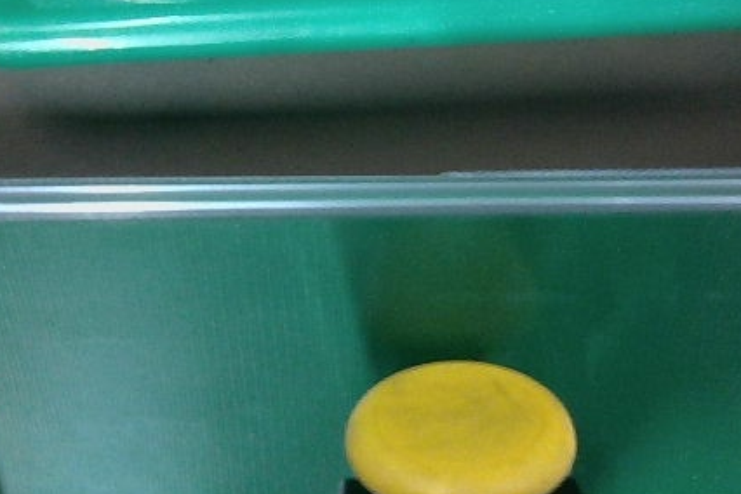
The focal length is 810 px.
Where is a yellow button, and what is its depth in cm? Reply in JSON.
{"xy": [458, 442], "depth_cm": 13.9}
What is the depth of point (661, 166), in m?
0.21
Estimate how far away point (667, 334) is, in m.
0.15
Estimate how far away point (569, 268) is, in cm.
15.0
